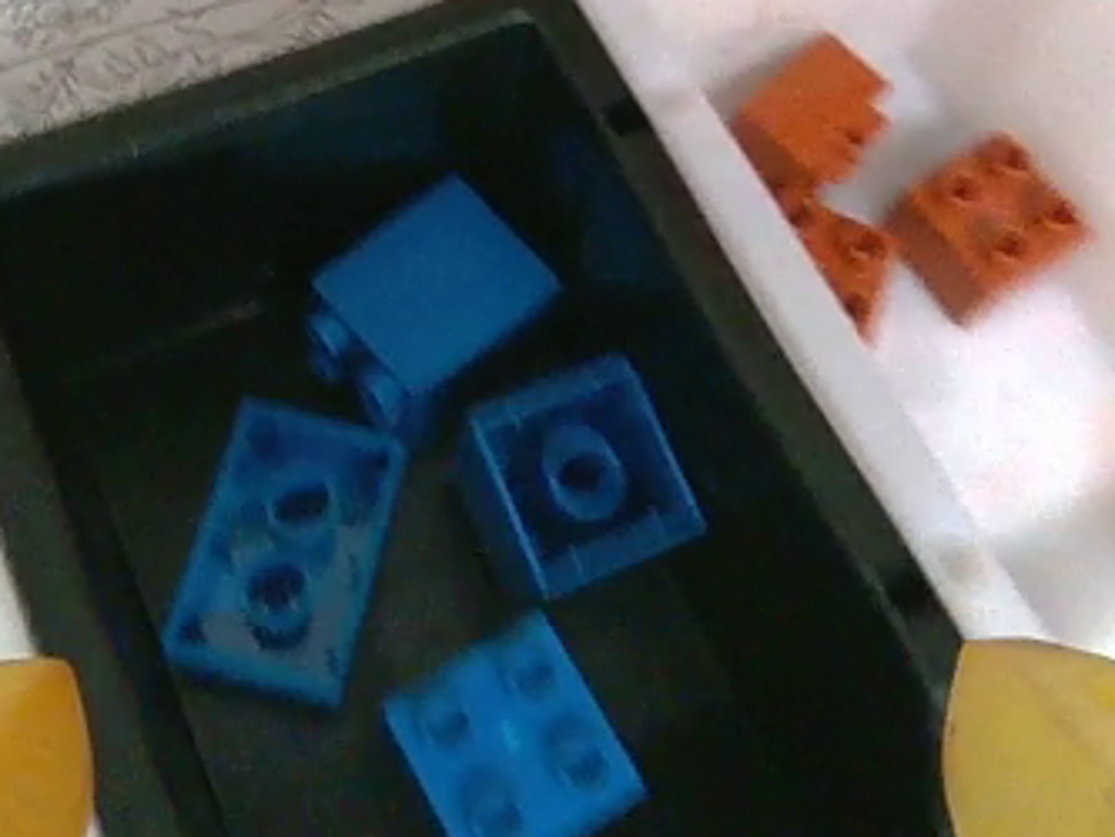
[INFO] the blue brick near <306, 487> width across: 3.3 cm.
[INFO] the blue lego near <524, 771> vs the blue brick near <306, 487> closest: The blue lego.
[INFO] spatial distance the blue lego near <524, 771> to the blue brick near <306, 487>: 6.7 cm.
